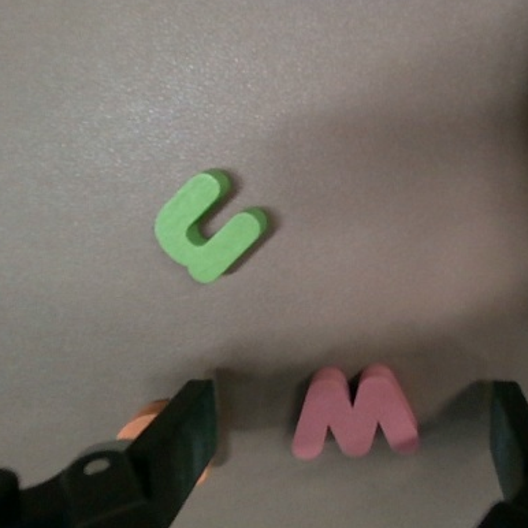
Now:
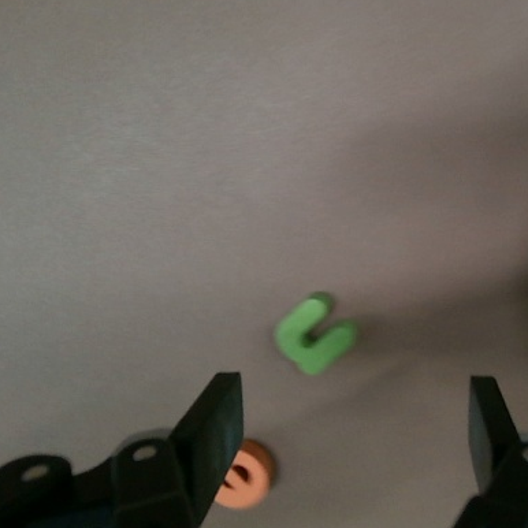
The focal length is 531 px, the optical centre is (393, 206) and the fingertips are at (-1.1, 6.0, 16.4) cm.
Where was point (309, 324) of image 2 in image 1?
[200, 213]
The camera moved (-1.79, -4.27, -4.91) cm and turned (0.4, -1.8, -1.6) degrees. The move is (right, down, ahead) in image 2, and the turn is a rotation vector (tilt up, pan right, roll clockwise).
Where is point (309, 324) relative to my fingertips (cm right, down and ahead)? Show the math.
In image 1: (200, 213)
Lens distortion: small
Corrected for the turn = (200, 213) rotated by (-0.4, 1.8, 1.6) degrees = (218, 212)
Disparity in y = 212 − 324 = -112 px
Pixels from centre = 212 − 206 = 6 px
Depth = (focal length × move down − pixels from centre × move ahead) / disparity = (531 × (-4.27) − 6 × (-4.91)) / (-112) = (-2267.37 − (-29.46)) / (-112) = -2237.91 / (-112) = 20.0 cm
Right of the camera = (x − centre x) × depth / focal length = (309 − 393) × 20.0 / 531 = -3.2 cm
Down from the camera = (y − centre y) × depth / focal length = (324 − 206) × 20.0 / 531 = 4.4 cm
Offset = (right, down, depth) − fingertips = (-3.2, 4.4, 20.0) − (-1.1, 6.0, 16.4) = (-2.1, -1.6, 3.6) cm
Would closing now pinch that exact spot? no
